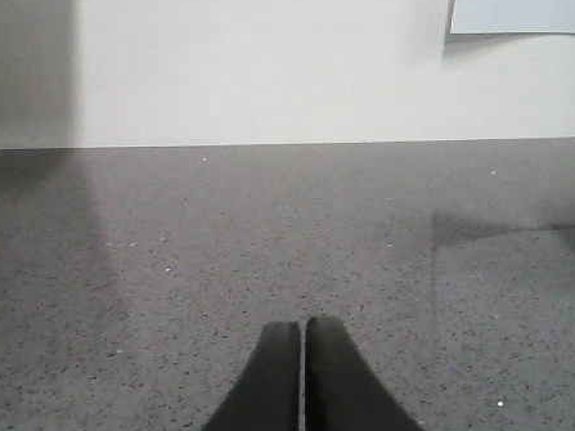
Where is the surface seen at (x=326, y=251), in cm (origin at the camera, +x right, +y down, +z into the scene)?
(2.7, 2.5, 44.1)

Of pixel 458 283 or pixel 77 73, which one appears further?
pixel 77 73

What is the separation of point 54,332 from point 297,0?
43.1cm

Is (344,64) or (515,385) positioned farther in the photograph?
(344,64)

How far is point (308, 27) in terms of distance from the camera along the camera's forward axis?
2.149 ft

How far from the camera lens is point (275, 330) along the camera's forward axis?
0.372 ft

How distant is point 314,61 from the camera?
0.668 metres

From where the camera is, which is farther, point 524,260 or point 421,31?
point 421,31

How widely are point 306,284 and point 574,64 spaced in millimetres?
456

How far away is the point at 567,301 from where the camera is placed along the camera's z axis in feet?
1.220

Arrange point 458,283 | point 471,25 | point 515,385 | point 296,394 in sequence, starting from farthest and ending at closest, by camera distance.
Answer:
point 471,25 > point 458,283 > point 515,385 > point 296,394

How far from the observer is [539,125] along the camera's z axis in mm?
700

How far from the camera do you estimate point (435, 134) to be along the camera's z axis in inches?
27.60

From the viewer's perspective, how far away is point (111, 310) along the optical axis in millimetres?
371

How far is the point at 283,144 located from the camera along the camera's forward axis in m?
0.695

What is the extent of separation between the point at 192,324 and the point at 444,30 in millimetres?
453

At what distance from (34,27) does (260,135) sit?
254 mm

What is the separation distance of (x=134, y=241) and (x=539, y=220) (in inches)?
12.09

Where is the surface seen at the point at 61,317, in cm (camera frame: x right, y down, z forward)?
(-12.9, 5.8, 36.6)

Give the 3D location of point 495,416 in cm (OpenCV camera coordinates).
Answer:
(9.2, 8.8, 28.1)

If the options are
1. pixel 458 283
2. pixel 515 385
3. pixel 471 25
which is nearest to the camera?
pixel 515 385

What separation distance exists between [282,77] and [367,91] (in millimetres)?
93

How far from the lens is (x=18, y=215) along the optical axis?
51.0 cm
